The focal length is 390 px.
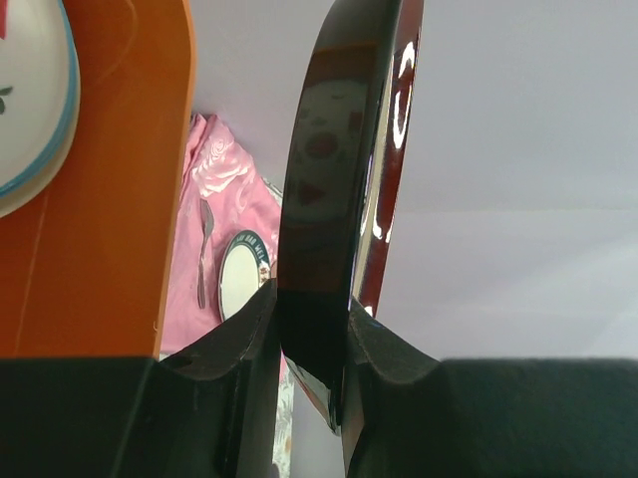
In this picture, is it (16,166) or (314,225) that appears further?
(16,166)

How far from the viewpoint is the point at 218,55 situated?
18.28 inches

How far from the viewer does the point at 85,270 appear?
0.867ft

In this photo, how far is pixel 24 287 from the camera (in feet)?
0.89

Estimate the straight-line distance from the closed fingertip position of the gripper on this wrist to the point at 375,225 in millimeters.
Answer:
120

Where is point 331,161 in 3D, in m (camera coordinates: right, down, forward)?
(0.005, -0.022, 0.106)

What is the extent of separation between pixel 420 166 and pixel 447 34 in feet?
1.20

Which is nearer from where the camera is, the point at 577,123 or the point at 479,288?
the point at 577,123

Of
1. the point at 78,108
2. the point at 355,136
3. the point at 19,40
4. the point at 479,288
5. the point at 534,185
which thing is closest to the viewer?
the point at 355,136

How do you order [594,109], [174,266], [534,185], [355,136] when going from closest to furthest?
[355,136]
[174,266]
[594,109]
[534,185]

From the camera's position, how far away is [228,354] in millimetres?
80

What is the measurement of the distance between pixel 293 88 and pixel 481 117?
28.8 centimetres

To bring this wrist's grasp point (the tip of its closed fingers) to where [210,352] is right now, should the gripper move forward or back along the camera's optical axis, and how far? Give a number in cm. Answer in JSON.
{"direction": "back", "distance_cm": 6.9}

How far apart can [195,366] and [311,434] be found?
1.02 metres

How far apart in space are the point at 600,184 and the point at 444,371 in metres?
0.99

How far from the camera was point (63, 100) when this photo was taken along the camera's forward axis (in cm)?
25.2

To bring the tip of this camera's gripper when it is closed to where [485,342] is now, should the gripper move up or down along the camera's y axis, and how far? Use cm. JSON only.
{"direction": "down", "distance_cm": 21.8}

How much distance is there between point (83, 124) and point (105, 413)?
321 mm

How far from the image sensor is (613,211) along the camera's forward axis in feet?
2.97

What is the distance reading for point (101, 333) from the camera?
0.25 metres

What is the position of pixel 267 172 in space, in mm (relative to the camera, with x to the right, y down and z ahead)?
(-91, -147, 821)

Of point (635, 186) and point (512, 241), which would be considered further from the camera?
point (512, 241)

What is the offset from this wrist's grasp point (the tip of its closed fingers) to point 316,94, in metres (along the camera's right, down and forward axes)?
(0.003, -0.060, -0.039)

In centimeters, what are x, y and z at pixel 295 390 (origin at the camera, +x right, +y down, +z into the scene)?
(-4.0, 38.1, 100.3)

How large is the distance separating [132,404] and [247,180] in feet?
2.21

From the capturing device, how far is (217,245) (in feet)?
2.04

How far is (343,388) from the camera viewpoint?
11.0 cm
